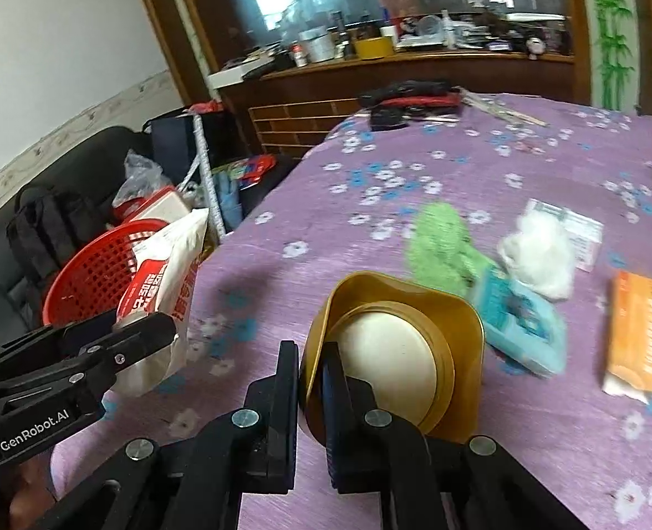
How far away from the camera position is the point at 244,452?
2.65 inches

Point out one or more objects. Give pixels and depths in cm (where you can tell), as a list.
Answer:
- gold paper tray [397,351]: 11.8 cm
- teal packet [520,329]: 17.7 cm
- table [531,461]: 14.8 cm
- orange box [633,345]
- crumpled white tissue [539,257]: 21.0 cm
- pouch [159,300]: 17.9 cm

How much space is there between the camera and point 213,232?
91.3 centimetres

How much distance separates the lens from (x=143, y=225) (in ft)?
1.36

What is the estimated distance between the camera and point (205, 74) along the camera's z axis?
130.1 cm

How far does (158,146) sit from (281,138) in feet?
1.50

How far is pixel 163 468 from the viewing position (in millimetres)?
59

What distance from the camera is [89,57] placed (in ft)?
3.36

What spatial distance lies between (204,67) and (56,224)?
99.9 cm

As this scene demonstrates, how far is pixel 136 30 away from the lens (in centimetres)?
115.9

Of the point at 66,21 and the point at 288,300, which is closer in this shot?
the point at 288,300

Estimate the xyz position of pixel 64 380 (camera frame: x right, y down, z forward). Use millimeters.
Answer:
(-104, 47, 101)

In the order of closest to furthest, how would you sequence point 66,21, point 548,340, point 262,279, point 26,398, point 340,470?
point 340,470
point 26,398
point 548,340
point 262,279
point 66,21

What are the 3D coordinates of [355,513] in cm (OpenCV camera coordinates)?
(1.9, 14.0, 15.4)

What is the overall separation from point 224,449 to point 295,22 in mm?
1281

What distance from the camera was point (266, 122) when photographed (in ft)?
3.77

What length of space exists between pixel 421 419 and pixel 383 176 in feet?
1.19

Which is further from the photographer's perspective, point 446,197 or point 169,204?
point 169,204
